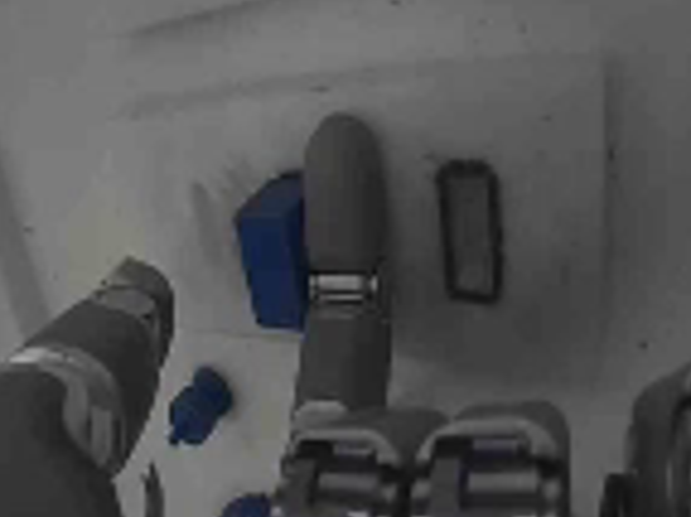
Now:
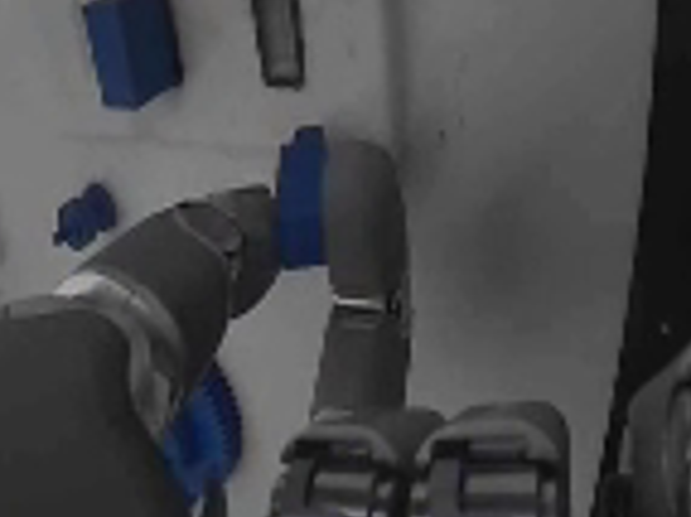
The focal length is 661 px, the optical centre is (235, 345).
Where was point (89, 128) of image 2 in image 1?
[211, 321]
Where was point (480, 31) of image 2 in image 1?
out of view
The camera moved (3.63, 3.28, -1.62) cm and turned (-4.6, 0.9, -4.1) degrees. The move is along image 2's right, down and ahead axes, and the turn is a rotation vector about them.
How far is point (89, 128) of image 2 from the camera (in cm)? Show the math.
Same point in image 1: (211, 321)
Lens distortion: too large to triangulate
Estimated depth ≈ 19.3 cm
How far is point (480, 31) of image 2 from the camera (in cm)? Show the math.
Same point in image 1: out of view, so can't triangulate
Estimated depth ≈ 12.0 cm
